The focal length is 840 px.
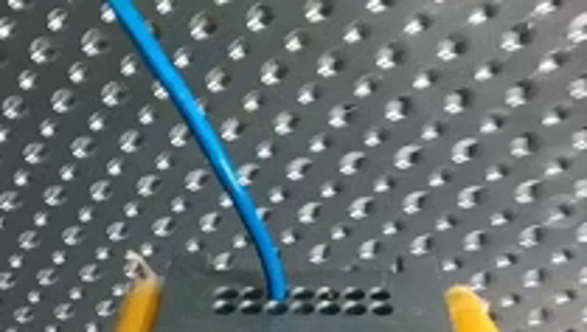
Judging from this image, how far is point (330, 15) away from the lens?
0.28 m

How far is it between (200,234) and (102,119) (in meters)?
0.06

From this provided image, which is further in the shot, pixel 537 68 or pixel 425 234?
pixel 425 234

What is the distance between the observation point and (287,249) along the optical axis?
0.33 meters

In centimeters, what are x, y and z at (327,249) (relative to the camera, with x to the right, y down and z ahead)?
(1.3, 3.3, 33.1)

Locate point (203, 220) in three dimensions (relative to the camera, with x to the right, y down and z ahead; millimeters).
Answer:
(-35, 22, 331)

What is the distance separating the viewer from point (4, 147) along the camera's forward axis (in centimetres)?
32.4

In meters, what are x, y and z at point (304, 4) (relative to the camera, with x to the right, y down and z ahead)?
(0.004, -0.052, 0.274)

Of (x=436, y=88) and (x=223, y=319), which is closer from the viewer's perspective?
(x=223, y=319)

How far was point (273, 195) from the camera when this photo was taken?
32.0 centimetres

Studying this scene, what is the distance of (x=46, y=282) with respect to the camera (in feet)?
1.19

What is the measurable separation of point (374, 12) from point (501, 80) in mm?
48

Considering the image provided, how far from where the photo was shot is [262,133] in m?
0.30

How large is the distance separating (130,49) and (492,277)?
161mm

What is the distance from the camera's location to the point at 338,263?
1.089 feet

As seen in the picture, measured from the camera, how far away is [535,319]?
33.6cm

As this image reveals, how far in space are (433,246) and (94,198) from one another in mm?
134

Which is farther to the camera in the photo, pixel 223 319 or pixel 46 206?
pixel 46 206

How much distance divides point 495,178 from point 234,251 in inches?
4.20

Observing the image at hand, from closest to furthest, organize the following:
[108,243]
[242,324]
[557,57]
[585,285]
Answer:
[242,324] → [557,57] → [585,285] → [108,243]

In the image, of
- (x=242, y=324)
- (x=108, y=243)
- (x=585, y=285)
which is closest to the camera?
(x=242, y=324)

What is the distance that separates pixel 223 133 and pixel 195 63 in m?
0.03

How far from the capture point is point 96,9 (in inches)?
11.28
